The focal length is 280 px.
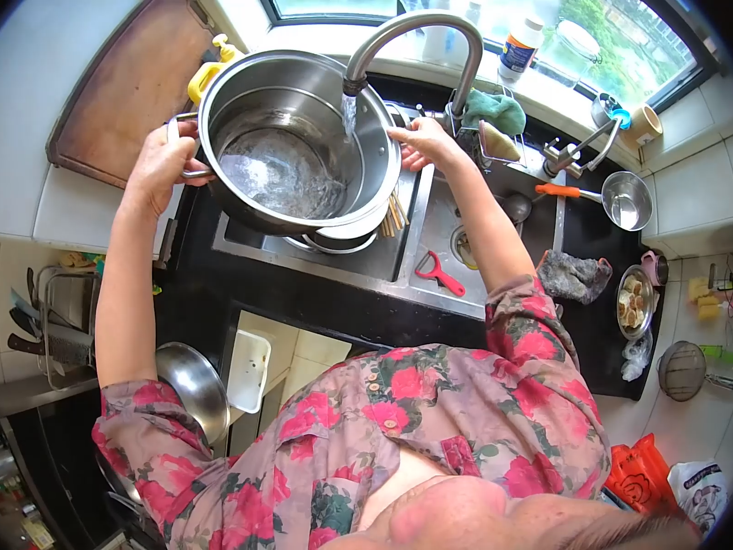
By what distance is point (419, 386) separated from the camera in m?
0.30

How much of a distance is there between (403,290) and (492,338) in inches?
9.09

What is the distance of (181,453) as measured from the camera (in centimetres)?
18.0

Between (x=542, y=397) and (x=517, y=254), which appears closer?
(x=542, y=397)

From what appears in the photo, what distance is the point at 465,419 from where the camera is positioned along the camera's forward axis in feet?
0.70

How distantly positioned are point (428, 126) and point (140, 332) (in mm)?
465

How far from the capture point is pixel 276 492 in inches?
7.26

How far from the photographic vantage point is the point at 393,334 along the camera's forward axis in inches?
21.43

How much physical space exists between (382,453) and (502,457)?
0.378 feet

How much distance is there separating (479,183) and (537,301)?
0.17 meters

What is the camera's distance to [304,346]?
1392 mm

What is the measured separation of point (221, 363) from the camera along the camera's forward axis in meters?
0.56

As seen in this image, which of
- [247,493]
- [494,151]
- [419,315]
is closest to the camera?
[247,493]

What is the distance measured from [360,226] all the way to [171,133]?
41.4 centimetres

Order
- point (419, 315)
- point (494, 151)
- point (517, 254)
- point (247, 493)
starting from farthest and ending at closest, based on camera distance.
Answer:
point (419, 315) > point (494, 151) > point (517, 254) > point (247, 493)

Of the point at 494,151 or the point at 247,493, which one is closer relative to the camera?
the point at 247,493

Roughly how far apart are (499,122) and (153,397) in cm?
67.0

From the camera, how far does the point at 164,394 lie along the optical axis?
22.7cm

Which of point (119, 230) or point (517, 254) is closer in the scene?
point (119, 230)

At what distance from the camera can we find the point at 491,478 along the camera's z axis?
0.483ft

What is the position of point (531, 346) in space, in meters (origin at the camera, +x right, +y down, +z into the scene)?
(0.178, 0.074, 0.258)

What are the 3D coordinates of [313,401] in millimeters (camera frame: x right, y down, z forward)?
(-60, 145, 296)

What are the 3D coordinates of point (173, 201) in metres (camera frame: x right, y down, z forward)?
(-0.439, -0.174, 0.522)
